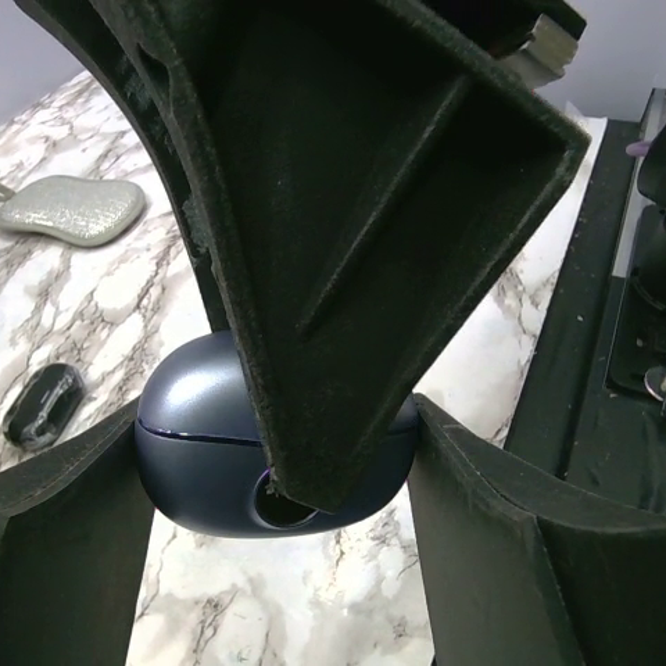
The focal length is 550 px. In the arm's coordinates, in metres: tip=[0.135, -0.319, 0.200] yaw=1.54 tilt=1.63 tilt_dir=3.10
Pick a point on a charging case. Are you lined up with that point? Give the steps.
Charging case: pixel (194, 432)
Where the gripper would land if lowered straight down: (335, 614)
Offset right in the picture ≈ -0.013 m
Offset up in the picture ≈ -0.027 m (measured parallel to the ground, though from here the point appears above the landing spot)
Picture right, in the arm's axes = (cos(yaw), sin(yaw)) = (cos(1.54), sin(1.54)) = (0.031, 1.000)
Picture up, in the arm's axes = (-sin(yaw), cos(yaw)) = (-1.000, 0.031)
Move = offset right × picture right + offset up × picture up = -0.013 × (0.031, 1.000) + (-0.027) × (-1.000, 0.031) = (0.027, -0.014) m
Target = tip + move = (0.135, -0.319) + (0.027, -0.014) = (0.162, -0.333) m
Length of the move = √(0.027² + (-0.014)²) = 0.030 m
Lined up (within 0.02 m)? 0.030 ≥ 0.02, so no
